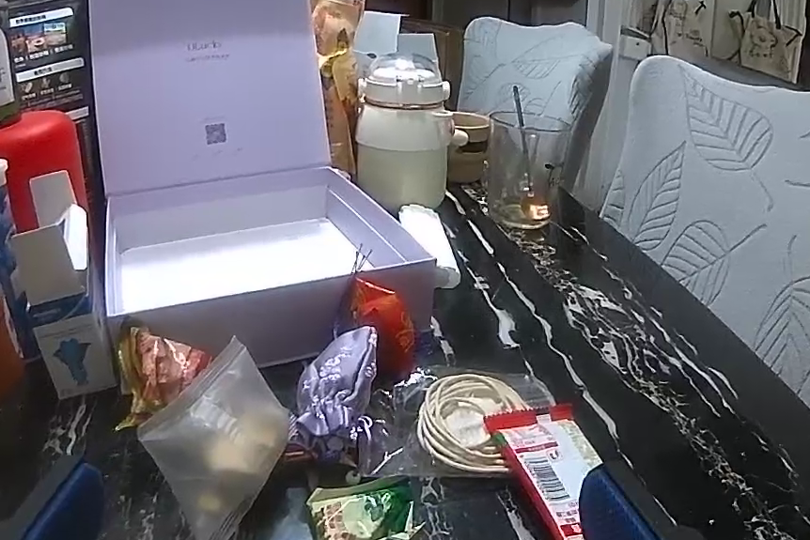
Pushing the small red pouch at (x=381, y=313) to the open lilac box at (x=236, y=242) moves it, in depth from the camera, farther
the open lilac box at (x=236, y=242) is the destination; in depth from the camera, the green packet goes farther
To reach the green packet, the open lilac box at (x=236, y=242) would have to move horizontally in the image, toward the right.
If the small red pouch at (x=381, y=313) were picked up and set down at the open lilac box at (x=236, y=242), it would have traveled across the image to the left.
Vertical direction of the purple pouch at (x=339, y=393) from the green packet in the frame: up
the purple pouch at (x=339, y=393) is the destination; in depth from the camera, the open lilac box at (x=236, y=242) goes closer
